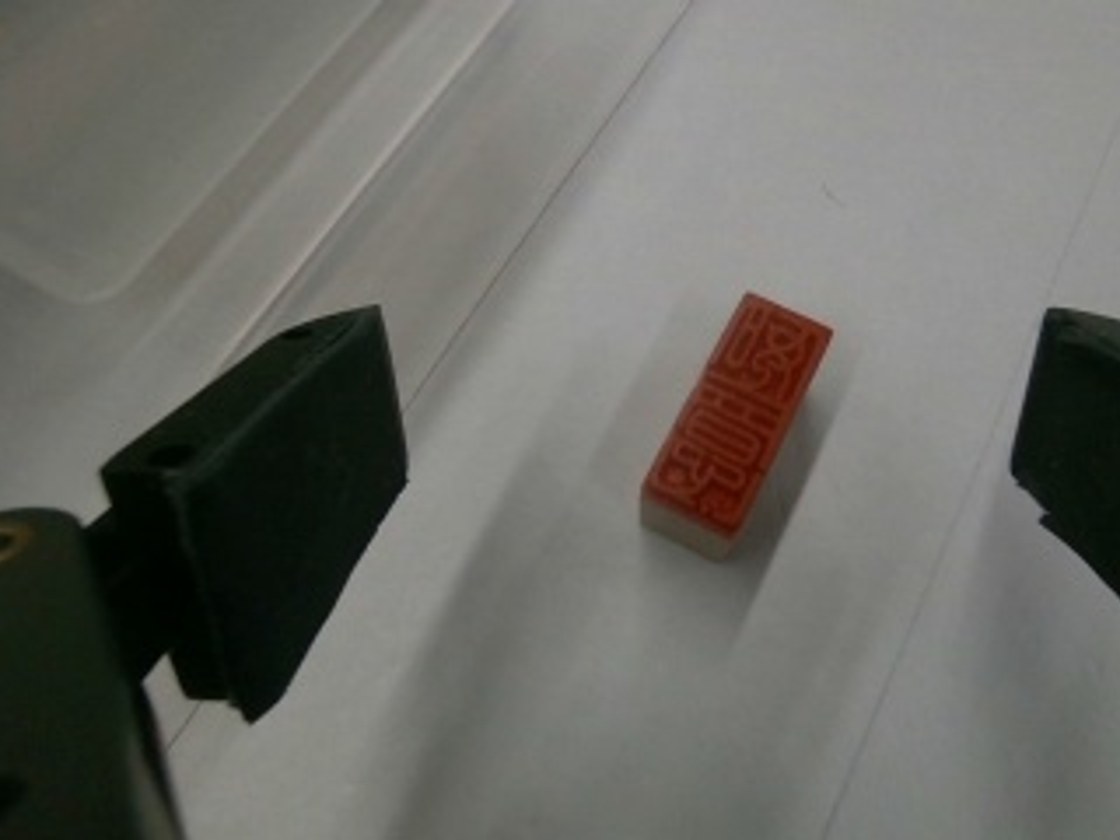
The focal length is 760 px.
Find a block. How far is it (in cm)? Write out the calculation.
Pixel: (712, 463)
Endpoints: (688, 403), (779, 448)
Apparent size = √((779 − 688)² + (448 − 403)²) = 102 px
Actual size ≈ 1.4 cm
Distance = focal length × actual size / apparent size = 760 × 1.4 / 102 = 10.4 cm
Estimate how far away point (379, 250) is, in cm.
14.3
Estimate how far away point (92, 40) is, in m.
0.162
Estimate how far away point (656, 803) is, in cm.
11.0
